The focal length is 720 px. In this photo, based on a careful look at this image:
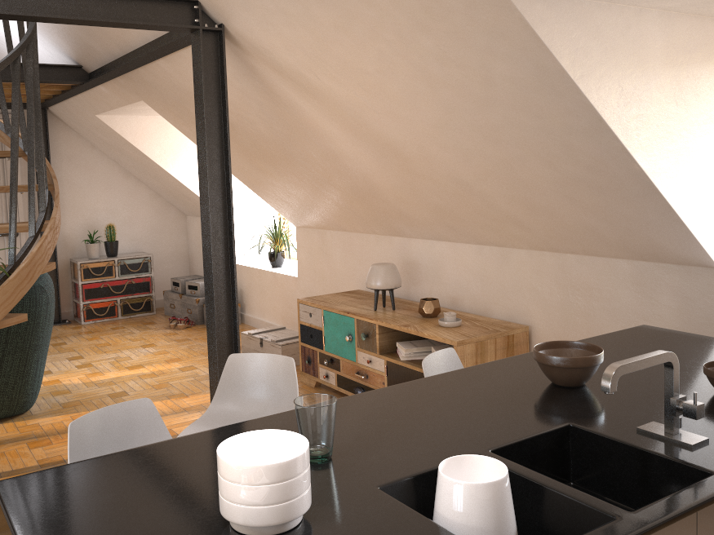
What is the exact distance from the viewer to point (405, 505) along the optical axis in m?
1.50

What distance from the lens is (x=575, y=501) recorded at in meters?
1.51

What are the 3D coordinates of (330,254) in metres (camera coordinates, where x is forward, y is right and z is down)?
(6.08, -0.22, -0.11)

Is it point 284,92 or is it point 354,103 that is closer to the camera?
point 354,103

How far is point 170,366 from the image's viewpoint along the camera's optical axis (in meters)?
6.04

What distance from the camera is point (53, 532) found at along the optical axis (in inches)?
55.9

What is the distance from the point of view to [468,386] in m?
2.25

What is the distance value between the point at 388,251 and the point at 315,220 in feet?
2.97

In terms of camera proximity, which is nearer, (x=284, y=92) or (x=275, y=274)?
(x=284, y=92)

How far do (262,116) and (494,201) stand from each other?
5.34 feet

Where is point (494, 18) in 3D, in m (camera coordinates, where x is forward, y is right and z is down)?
(2.59, 0.50, -0.90)

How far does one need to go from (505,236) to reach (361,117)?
44.2 inches

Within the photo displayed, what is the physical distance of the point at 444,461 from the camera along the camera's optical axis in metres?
1.54

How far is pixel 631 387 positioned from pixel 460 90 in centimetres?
151

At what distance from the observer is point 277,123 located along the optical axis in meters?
4.57

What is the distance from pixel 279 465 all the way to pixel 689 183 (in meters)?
2.50

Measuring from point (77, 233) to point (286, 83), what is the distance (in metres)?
4.96

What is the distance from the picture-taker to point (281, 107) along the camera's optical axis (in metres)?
4.31

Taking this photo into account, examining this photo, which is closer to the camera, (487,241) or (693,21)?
(693,21)

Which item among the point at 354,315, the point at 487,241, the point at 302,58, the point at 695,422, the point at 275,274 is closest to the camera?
the point at 695,422

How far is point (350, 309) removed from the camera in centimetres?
496

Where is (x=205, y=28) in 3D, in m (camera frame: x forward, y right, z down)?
(3.69, -0.79, -1.25)

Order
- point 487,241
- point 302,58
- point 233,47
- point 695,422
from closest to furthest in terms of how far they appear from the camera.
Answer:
point 695,422
point 302,58
point 233,47
point 487,241
